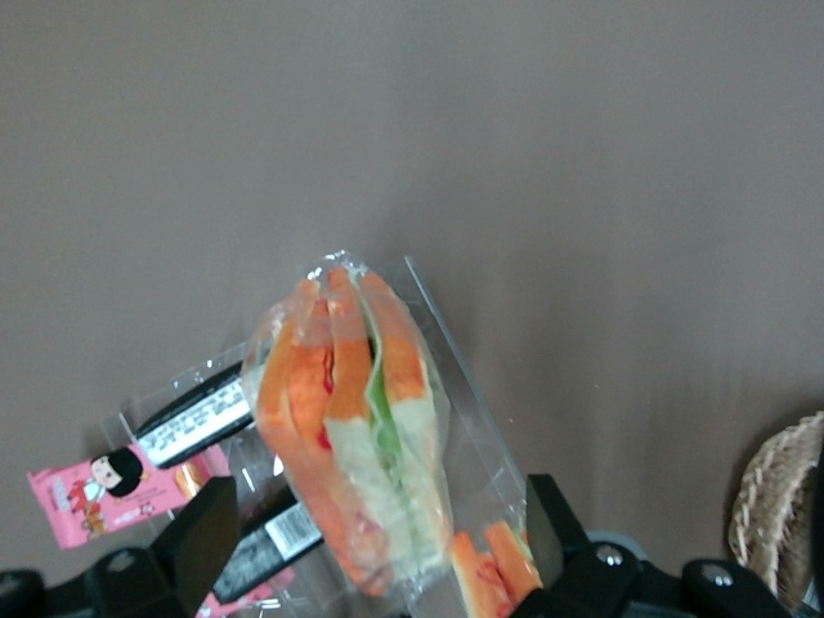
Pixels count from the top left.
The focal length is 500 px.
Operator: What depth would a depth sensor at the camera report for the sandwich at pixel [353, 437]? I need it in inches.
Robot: about 5.8 inches
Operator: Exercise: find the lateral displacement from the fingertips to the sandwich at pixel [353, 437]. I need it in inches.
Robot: 0.4 inches left
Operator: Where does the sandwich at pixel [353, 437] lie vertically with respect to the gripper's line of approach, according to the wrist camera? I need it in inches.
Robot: 0.7 inches up
